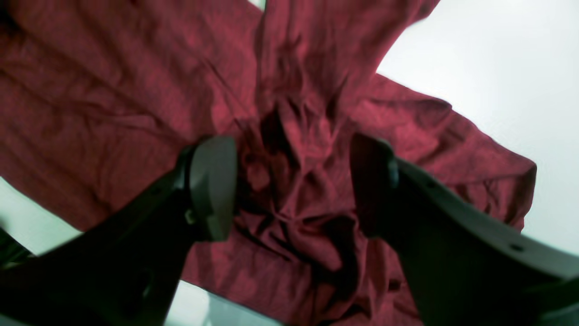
### Judging from the image, how far is pixel 474,79 from pixel 328,48? Measure in inches. Round it.
They're about 5 inches apart.

### At what distance from the camera does pixel 401,292 appear? Measure in inches. Round it.
I'd say 9 inches.

### What's the range from the camera to pixel 328,48? Measure in inches. Round it.
It's about 7 inches away.

